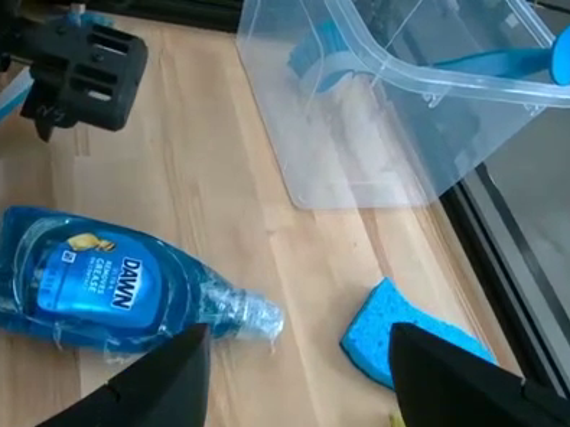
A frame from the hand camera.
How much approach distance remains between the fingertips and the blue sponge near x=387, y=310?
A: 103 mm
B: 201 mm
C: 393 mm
B
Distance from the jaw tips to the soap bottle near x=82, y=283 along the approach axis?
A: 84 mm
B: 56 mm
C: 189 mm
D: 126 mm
D
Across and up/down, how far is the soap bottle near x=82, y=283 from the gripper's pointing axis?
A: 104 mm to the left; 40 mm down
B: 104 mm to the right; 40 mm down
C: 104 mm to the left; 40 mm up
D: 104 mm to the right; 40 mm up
A
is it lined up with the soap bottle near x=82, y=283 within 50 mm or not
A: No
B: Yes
A
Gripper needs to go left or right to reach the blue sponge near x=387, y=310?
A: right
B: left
A
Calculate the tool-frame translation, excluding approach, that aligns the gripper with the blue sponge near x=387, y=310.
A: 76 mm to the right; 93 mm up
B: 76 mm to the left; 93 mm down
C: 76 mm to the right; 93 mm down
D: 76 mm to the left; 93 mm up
C
